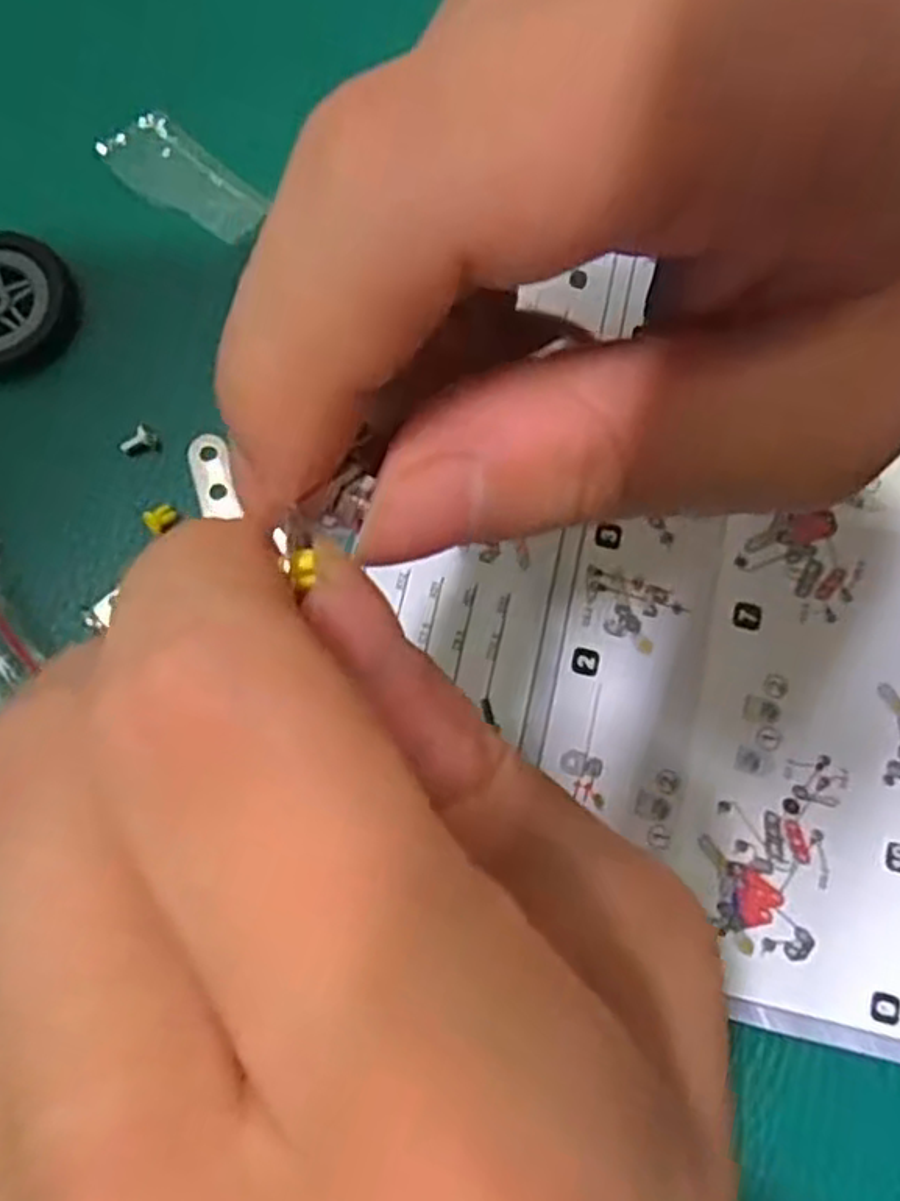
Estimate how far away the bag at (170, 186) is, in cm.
23.7
